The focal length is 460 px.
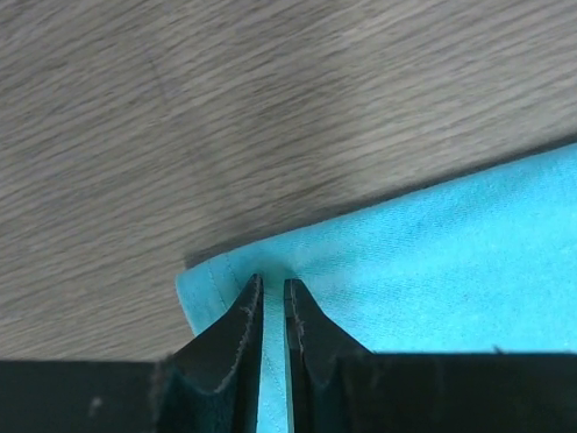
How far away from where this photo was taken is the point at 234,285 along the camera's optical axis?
0.152m

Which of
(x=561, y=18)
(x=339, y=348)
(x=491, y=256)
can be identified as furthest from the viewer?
(x=491, y=256)

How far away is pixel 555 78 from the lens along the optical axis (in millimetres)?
124

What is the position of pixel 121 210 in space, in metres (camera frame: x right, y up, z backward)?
(-0.054, 0.002, -0.148)

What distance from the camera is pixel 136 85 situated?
133 mm

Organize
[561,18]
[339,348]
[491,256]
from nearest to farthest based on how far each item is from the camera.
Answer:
[339,348]
[561,18]
[491,256]

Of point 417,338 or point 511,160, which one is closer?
point 511,160

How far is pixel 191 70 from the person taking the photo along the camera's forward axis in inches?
5.15

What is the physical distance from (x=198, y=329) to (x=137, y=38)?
0.095 meters

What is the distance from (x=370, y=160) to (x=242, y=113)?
4.0cm

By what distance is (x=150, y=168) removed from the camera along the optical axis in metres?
0.142

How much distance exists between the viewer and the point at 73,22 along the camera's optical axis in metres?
0.129

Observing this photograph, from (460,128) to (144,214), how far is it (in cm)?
10.0

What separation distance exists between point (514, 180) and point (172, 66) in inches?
4.09

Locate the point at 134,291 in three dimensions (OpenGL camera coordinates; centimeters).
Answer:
(-5.4, -2.6, -15.8)

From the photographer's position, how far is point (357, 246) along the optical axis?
144mm

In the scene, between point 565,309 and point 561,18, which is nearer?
point 561,18

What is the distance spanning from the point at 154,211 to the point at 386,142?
2.98 inches

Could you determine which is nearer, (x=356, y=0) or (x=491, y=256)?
(x=356, y=0)

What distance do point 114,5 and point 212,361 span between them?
102 millimetres

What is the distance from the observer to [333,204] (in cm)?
14.1

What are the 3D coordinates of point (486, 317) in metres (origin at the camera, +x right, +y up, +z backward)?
(0.065, -0.033, -0.149)

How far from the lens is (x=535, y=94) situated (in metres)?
0.126
